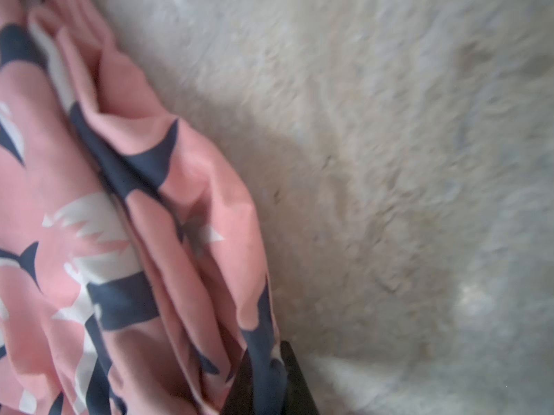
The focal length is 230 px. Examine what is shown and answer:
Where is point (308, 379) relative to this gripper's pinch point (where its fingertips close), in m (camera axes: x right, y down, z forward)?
(0.021, 0.018, 0.013)

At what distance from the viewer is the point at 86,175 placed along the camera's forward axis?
7.7 centimetres

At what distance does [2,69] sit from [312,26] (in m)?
0.105

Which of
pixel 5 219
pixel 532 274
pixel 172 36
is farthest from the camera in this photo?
pixel 5 219

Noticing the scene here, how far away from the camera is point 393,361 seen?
0.088m

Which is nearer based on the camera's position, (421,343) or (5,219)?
(421,343)

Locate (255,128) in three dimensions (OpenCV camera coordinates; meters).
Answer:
(-0.009, -0.027, 0.089)

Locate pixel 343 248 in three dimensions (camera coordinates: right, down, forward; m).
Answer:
(0.024, 0.014, 0.086)

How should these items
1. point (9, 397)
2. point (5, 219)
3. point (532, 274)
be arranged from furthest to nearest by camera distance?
point (9, 397) → point (5, 219) → point (532, 274)

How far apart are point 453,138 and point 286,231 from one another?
0.058 metres

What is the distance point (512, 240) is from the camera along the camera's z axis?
69 mm

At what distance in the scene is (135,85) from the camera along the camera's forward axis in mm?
92

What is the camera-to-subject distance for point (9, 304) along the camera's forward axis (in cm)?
12.4

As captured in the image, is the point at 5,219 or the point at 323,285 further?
the point at 5,219

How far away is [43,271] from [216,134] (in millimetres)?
121

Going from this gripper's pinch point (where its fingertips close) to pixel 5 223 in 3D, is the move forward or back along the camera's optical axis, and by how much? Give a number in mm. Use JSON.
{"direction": "forward", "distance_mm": 29}

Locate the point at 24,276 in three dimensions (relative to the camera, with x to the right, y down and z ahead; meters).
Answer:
(-0.148, 0.038, 0.125)

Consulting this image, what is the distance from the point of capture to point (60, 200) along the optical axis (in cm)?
7.4

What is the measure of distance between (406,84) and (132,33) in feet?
0.343

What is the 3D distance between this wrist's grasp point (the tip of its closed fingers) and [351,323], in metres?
0.038

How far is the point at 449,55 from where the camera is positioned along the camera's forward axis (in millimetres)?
67

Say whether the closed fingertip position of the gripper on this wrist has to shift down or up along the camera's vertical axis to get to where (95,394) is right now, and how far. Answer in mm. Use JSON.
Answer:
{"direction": "down", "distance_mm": 34}

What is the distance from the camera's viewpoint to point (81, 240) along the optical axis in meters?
0.075

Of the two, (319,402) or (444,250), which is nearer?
(444,250)

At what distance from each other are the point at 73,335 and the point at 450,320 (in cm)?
17.6

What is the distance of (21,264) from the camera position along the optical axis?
4.87 inches

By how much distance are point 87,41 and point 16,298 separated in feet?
0.465
